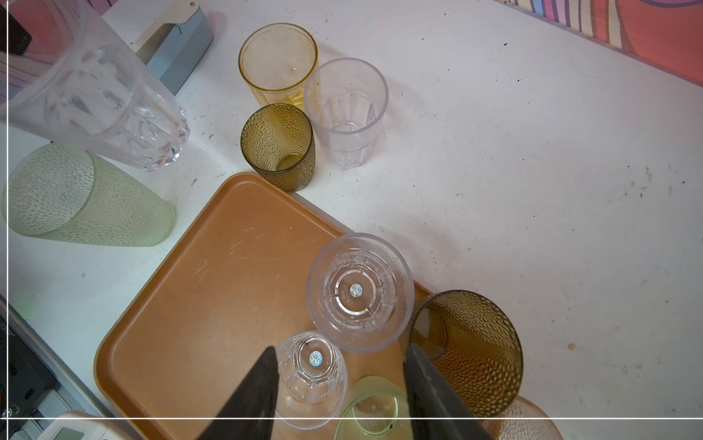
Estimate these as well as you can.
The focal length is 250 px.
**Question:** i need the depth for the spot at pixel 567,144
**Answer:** 31.0cm

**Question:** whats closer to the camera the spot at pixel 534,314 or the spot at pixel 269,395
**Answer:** The spot at pixel 269,395

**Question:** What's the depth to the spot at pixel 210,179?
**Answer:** 32.3cm

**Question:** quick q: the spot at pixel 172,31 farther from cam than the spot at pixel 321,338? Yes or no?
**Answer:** Yes

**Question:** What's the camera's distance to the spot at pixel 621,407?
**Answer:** 24.0cm

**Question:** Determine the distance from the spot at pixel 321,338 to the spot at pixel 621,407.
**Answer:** 30.1cm

